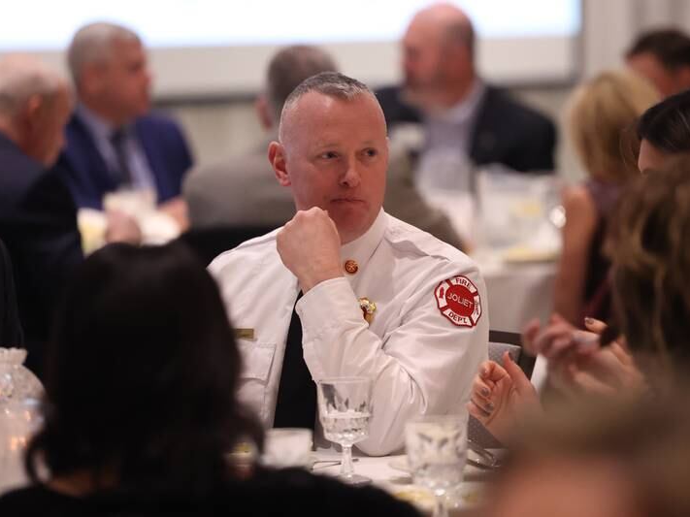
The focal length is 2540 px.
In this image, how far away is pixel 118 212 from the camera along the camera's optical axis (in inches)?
415

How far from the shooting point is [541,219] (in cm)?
1080

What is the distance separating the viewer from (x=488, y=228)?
10986 millimetres

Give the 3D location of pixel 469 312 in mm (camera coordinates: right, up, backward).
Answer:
(254, -111, -5192)

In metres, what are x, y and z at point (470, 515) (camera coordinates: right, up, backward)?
(0.11, -0.22, -2.16)

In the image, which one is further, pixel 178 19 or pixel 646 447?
pixel 178 19

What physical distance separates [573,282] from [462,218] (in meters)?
1.68

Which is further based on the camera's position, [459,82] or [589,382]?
[459,82]

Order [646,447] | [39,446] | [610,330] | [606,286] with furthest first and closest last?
1. [606,286]
2. [610,330]
3. [39,446]
4. [646,447]

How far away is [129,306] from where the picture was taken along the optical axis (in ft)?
9.24

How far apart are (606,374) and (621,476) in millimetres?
2447

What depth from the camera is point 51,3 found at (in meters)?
14.9

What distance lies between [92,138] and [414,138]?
1.66m

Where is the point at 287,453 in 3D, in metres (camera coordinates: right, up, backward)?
(-0.09, -0.30, -3.95)

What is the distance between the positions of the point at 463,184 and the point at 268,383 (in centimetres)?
595

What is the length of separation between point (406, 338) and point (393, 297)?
0.20 m

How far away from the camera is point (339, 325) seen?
16.3ft

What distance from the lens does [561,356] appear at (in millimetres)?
4556

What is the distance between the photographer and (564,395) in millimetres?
4360

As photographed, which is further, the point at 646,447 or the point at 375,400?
the point at 375,400

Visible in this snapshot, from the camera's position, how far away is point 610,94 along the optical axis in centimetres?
941

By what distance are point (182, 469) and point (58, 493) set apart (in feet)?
0.64

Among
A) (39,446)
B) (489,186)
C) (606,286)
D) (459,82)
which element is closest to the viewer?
(39,446)
